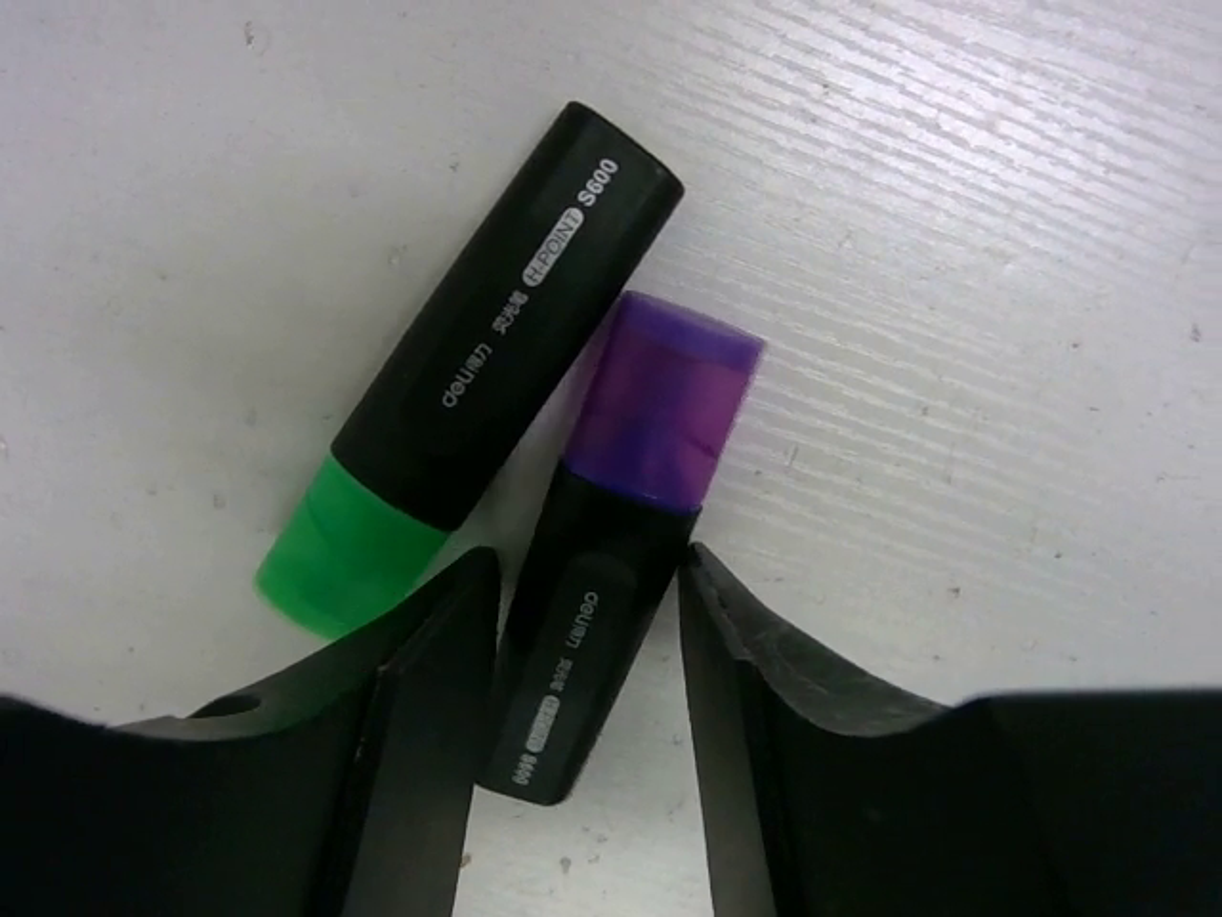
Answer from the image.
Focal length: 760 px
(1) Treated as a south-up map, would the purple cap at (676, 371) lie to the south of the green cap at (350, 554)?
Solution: yes
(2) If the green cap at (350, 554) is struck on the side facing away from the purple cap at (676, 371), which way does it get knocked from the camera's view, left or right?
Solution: right
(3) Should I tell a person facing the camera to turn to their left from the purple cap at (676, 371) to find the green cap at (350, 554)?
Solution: no
